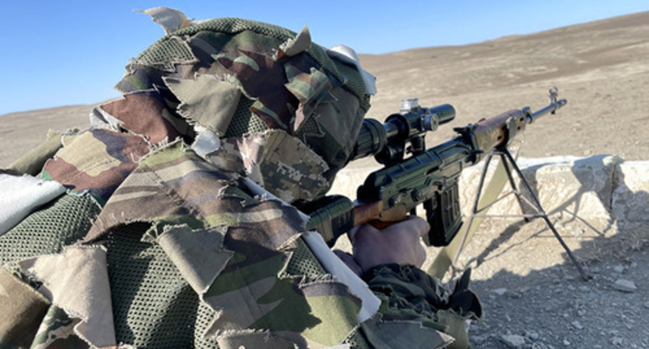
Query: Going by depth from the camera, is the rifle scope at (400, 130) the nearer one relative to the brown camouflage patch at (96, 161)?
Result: no
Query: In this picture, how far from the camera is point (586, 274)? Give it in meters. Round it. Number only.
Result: 1.83
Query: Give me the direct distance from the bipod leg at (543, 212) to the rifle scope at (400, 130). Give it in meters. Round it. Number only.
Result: 0.61
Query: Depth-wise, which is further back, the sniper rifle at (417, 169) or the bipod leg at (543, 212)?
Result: bipod leg
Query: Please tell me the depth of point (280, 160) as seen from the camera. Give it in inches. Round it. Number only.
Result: 44
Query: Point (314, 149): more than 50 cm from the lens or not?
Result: yes
